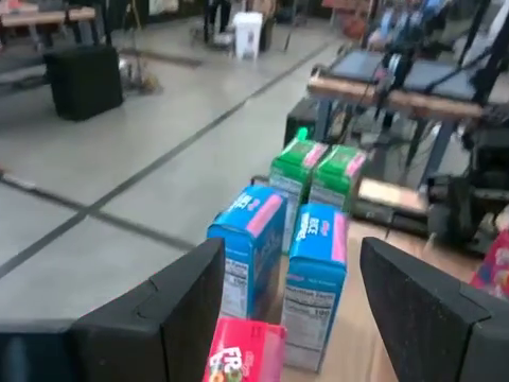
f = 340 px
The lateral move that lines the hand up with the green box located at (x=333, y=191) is 2.2 inches right.
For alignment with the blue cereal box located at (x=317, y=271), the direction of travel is right.
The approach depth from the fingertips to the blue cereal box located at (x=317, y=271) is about 4.2 inches.
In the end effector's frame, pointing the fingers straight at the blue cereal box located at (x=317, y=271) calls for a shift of 1.0 inches right and 2.9 inches down.
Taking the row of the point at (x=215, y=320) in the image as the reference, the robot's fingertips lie above it.
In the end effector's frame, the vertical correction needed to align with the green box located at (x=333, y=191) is 2.4 inches down.
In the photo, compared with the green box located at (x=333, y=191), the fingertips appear lower.
